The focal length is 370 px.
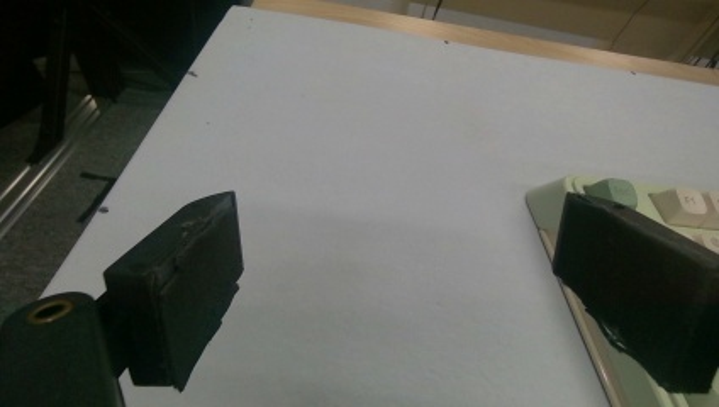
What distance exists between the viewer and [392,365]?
14.2cm

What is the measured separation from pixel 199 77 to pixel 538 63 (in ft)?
0.992

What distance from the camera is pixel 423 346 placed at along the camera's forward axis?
14.9 cm

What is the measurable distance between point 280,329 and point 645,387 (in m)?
0.136

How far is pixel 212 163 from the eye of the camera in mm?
199

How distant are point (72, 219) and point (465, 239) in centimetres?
117.4

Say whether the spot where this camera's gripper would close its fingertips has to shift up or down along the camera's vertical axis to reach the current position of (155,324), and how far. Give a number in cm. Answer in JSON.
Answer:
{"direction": "down", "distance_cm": 1.8}

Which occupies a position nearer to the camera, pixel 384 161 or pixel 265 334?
pixel 265 334

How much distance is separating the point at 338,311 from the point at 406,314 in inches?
1.15

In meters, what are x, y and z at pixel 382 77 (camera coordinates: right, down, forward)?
(0.018, -0.099, 0.287)

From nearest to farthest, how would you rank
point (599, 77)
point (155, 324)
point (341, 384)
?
point (155, 324), point (341, 384), point (599, 77)

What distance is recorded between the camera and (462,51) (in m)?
0.342

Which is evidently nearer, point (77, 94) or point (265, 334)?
point (265, 334)

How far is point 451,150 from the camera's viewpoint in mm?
240

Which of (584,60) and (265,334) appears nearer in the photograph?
(265,334)

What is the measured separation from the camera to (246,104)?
237 millimetres

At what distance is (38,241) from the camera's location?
0.945 meters

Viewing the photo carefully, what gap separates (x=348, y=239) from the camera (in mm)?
179

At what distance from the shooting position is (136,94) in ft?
4.586

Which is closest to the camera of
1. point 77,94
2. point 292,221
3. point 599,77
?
point 292,221

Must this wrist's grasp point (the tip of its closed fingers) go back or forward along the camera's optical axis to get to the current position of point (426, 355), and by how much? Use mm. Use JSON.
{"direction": "forward", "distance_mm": 35}

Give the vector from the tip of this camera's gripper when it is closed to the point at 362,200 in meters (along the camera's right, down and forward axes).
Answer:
(-0.009, -0.003, 0.086)

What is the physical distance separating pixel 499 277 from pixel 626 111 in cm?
24.3

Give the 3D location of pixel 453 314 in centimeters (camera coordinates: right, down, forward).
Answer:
(4.1, 4.8, 16.1)

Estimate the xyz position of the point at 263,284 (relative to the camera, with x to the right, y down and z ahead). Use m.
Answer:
(-0.041, 0.034, 0.156)

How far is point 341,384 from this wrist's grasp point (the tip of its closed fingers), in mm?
70

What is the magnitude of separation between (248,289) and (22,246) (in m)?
1.123
